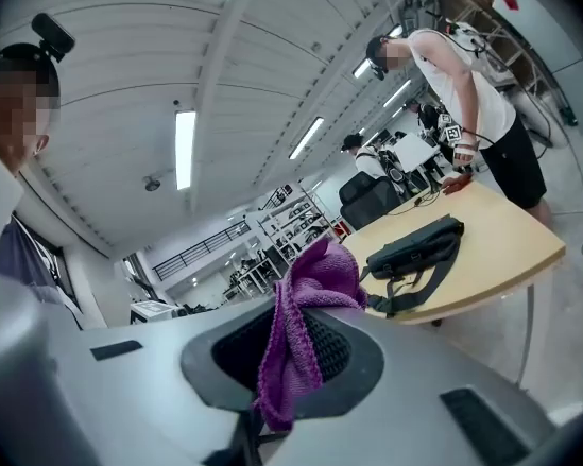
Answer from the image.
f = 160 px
What distance separates the spot at (309, 358) from the camera? 0.08 m
What's the camera-distance offset of the spot at (343, 117) beyond the spot at (252, 142)? 0.91 m
I'm trying to figure out if the spot at (211, 114) or the spot at (239, 153) is closer to the camera. Which? the spot at (211, 114)
How much extra distance from the camera does the spot at (222, 241) have compared with the spot at (305, 121)? 1.63 m
Based on this photo, what's the distance between the spot at (309, 358) and the spot at (211, 114)? 2.53 m
